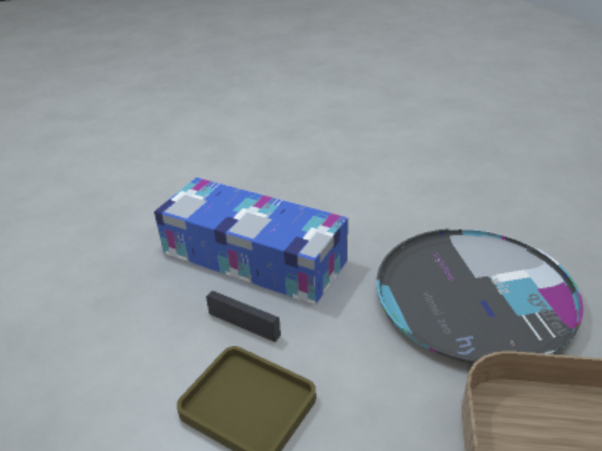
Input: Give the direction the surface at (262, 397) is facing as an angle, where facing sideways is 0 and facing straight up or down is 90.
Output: 90°.
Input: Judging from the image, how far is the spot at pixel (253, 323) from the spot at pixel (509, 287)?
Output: 23.0 cm.
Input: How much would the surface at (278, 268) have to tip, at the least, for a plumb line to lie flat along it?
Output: 0°.
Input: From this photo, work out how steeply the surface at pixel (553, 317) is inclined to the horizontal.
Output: 0°.
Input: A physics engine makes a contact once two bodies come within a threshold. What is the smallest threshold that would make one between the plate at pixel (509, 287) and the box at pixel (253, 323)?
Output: 8.9 cm.
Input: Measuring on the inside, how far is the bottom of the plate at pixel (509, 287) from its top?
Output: 1.0 cm.
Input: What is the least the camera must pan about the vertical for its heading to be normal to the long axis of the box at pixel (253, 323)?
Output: 30°.
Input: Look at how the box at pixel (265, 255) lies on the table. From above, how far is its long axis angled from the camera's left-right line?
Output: 28°.
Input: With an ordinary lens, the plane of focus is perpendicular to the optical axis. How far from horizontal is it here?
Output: 54°.
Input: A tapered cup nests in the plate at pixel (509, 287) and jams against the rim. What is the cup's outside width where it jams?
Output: 16.8 cm.
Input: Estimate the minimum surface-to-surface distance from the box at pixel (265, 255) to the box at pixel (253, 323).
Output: 4.2 cm.
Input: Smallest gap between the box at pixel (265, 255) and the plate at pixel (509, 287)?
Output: 3.5 cm.
